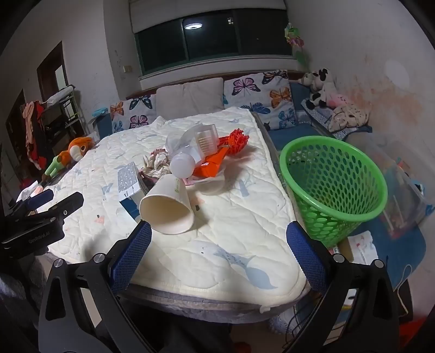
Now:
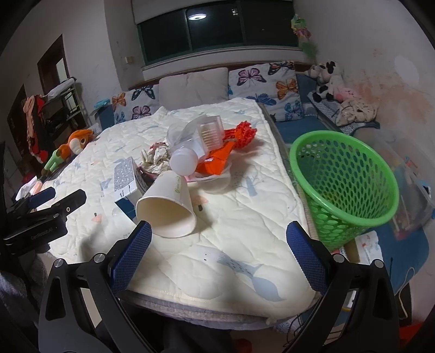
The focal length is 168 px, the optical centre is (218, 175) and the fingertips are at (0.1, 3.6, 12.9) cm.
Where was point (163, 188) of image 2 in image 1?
[164, 189]
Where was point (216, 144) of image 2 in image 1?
[211, 150]
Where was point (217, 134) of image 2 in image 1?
[212, 140]
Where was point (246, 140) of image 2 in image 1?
[239, 146]
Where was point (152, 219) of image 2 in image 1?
[154, 218]
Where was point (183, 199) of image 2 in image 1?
[183, 198]
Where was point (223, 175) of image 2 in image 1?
[218, 177]
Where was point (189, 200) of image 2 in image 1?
[188, 200]
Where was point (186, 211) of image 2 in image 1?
[185, 210]
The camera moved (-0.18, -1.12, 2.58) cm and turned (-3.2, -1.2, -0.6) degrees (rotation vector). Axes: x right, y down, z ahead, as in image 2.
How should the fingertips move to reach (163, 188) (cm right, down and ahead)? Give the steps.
Match in image 1: (164, 189)
Lens distortion: small
Corrected for the turn = (164, 189) rotated by (3.2, 1.2, 0.6) degrees = (168, 179)
Parallax in y = 179 - 188 = -9 px, too small to triangulate
Estimated depth ≈ 19.5 cm
Right of the camera ≈ -6.6 cm
Down from the camera ≈ 1.6 cm
From the fingertips = (right, down, depth) - fingertips = (-6.6, 1.6, 19.5) - (0.1, 3.6, 12.9) = (-6.7, -2.0, 6.6) cm
Between the fingers? no
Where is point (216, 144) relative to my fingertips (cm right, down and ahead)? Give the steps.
Match in image 1: (211, 150)
Lens distortion: small
Corrected for the turn = (211, 150) rotated by (3.2, 1.2, 0.6) degrees = (215, 140)
Parallax in y = 140 - 144 = -4 px, too small to triangulate
Estimated depth ≈ 25.4 cm
Right of the camera = (x - centre x) · depth / focal length = (216 - 218) · 25.4 / 168 = -0.3 cm
Down from the camera = (y - centre y) · depth / focal length = (144 - 175) · 25.4 / 168 = -4.7 cm
From the fingertips = (right, down, depth) - fingertips = (-0.3, -4.7, 25.4) - (0.1, 3.6, 12.9) = (-0.4, -8.3, 12.5) cm
Between the fingers? no
